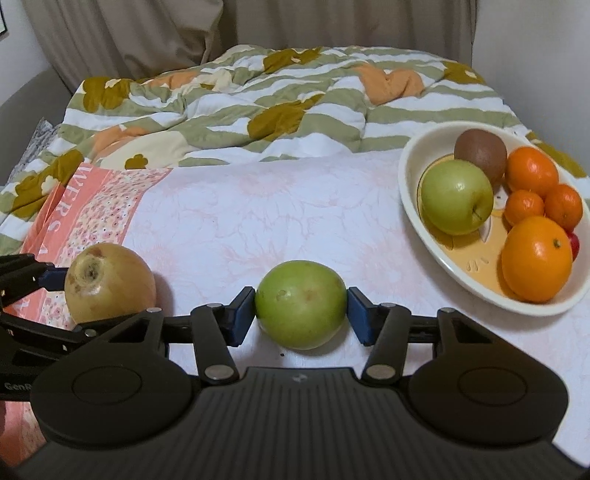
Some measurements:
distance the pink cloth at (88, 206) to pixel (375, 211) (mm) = 339
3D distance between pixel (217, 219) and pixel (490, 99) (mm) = 825
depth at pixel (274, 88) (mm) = 747
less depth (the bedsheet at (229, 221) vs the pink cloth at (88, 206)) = bedsheet
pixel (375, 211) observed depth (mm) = 214
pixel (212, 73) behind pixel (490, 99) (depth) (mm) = 263
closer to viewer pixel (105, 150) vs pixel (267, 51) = pixel (105, 150)
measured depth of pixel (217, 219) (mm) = 232
